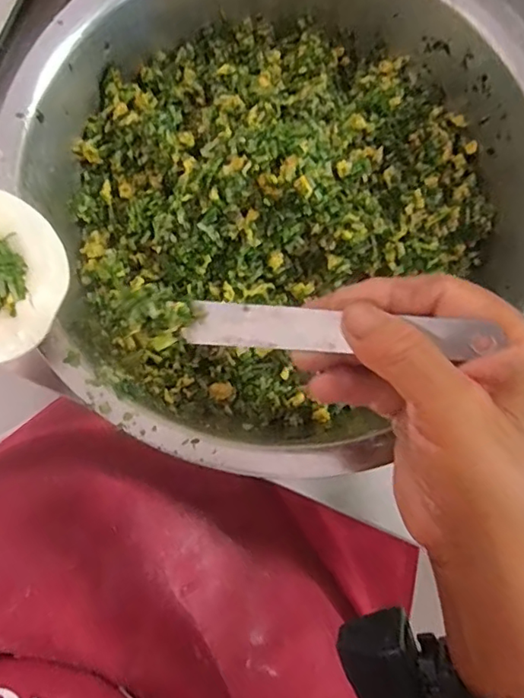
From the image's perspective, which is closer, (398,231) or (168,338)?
(168,338)

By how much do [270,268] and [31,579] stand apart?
23.3 cm

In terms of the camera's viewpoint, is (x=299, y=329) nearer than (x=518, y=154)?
Yes

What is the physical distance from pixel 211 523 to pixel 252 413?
0.15 metres

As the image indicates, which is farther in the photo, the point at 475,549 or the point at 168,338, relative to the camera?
the point at 168,338

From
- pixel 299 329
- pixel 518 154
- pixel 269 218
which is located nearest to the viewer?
pixel 299 329

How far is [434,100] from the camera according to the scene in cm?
33.6

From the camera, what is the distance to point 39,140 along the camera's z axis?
11.01 inches

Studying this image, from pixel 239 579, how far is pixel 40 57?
0.35m

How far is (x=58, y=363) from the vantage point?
247 millimetres

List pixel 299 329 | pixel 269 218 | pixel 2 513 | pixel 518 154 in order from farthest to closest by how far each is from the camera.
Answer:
pixel 2 513 > pixel 518 154 > pixel 269 218 > pixel 299 329

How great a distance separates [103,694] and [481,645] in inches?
7.92

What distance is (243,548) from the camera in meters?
0.40

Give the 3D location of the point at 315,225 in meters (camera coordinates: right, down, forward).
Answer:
(0.026, -0.064, 0.289)

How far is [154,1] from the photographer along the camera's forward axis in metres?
0.31

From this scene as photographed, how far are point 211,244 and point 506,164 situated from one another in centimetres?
16.9

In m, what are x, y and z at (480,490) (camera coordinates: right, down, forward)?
(0.067, 0.044, 0.178)

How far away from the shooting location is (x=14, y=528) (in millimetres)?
349

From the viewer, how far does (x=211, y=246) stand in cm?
27.7

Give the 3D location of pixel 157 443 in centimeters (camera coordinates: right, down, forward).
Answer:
(-4.8, 4.3, 24.3)

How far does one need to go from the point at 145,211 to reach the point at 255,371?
108 mm

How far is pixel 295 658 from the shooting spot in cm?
36.7

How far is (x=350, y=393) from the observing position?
232mm
